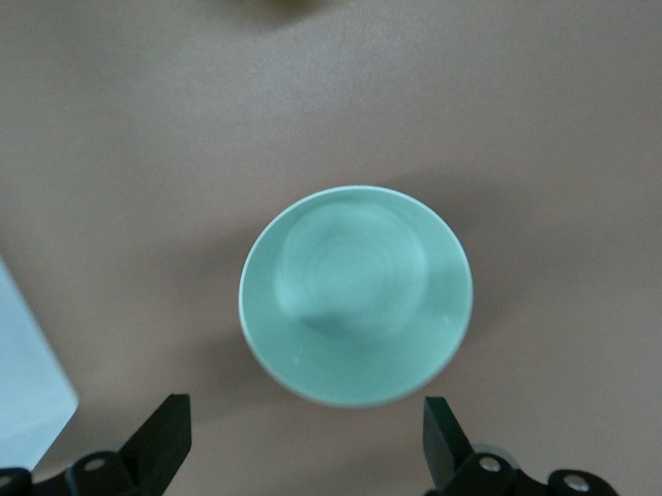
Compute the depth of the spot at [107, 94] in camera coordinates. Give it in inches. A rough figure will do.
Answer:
I'd say 8in.
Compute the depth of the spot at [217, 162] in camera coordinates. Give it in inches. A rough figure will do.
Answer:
I'd say 9in.
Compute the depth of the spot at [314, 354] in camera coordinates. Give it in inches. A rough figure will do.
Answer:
I'd say 9in.
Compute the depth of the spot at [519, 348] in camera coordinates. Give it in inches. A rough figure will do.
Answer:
I'd say 10in.
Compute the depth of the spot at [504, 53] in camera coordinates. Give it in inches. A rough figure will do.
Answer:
I'd say 8in.
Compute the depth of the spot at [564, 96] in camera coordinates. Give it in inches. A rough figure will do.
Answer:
I'd say 9in.
